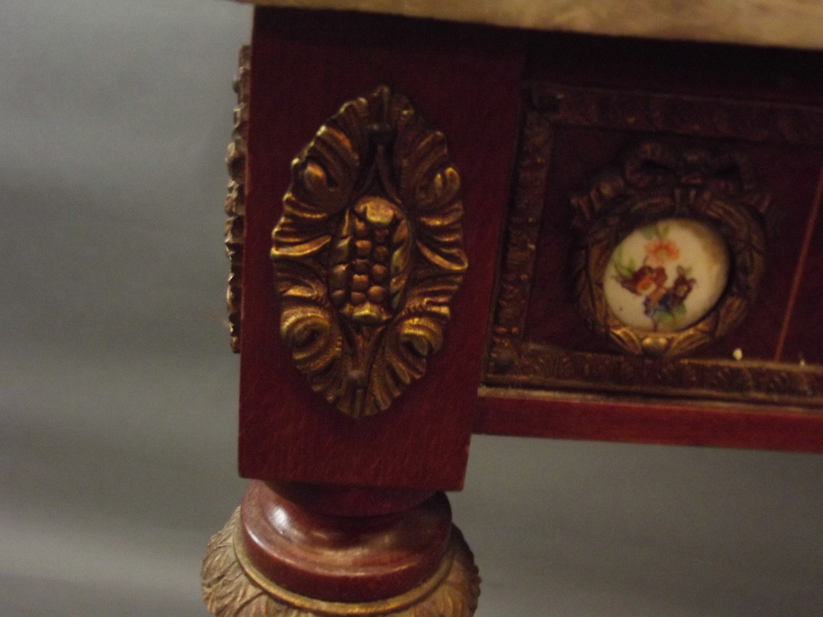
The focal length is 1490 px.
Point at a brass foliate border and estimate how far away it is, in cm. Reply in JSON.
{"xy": [368, 252], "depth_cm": 36.1}
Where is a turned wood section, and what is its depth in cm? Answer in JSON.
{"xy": [344, 547], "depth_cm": 42.8}
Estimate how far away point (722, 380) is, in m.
0.402
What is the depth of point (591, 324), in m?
0.388
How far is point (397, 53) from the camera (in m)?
0.344
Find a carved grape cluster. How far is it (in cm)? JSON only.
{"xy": [370, 261], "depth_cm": 36.3}
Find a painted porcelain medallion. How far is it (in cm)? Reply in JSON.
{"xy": [667, 275], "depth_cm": 38.8}
